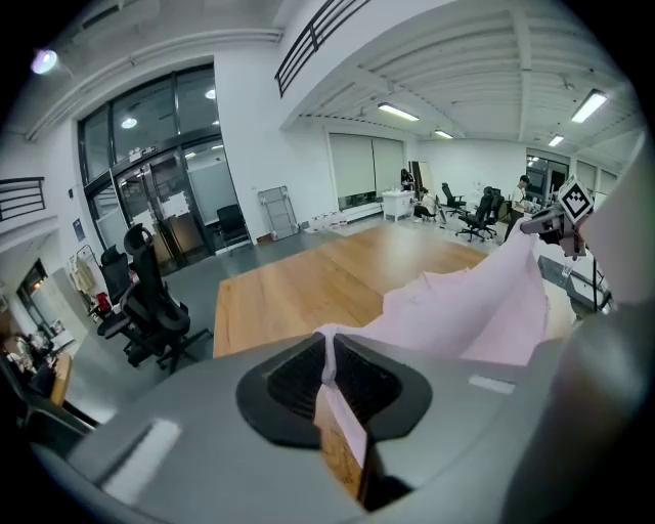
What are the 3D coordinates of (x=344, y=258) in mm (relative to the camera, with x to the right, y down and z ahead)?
(77, -2, 644)

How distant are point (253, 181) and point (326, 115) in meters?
2.413

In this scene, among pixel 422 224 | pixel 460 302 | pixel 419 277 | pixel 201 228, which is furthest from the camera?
pixel 422 224

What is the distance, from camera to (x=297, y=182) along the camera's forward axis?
133.87 inches

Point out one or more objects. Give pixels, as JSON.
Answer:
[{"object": "garment", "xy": [481, 298]}]

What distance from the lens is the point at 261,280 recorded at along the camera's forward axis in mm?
580

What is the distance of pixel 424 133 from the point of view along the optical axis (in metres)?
4.086

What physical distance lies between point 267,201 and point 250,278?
3031mm

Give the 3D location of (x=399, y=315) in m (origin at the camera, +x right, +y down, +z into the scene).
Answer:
(0.175, 0.135, 0.335)

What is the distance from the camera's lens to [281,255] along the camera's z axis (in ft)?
9.012

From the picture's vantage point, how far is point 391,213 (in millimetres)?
4253

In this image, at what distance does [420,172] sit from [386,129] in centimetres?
201.9

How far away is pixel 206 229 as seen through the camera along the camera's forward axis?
2988 millimetres

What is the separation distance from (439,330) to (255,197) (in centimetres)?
362.5

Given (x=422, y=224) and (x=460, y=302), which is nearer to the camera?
(x=460, y=302)

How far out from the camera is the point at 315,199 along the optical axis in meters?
3.775

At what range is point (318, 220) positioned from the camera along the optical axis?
3853 mm

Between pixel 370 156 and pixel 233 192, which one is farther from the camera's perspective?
pixel 370 156
